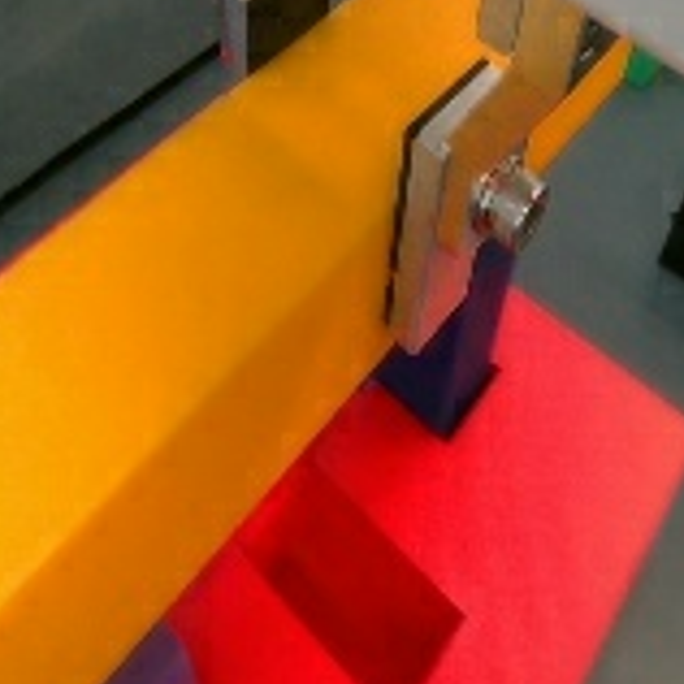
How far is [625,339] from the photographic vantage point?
331 millimetres

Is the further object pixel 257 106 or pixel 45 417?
pixel 257 106

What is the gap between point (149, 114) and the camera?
1.329 ft

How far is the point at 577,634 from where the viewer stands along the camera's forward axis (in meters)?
0.200

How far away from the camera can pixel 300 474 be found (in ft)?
0.763

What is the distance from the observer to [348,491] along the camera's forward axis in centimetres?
21.9

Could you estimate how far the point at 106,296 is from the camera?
0.345 feet

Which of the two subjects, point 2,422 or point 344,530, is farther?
point 344,530

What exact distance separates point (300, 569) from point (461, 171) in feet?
0.558

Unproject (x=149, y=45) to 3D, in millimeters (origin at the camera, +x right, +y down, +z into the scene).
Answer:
(-116, -133, 403)

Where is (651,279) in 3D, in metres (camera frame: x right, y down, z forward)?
(0.157, -0.024, 0.353)

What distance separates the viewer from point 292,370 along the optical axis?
0.114m

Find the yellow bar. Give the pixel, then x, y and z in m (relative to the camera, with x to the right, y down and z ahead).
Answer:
[153,374], at (-0.028, 0.004, 0.099)

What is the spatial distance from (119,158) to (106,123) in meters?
0.028

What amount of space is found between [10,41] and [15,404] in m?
0.318

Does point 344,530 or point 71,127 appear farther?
point 71,127

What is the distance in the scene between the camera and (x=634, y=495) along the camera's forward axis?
225 millimetres

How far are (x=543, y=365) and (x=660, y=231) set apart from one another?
163mm
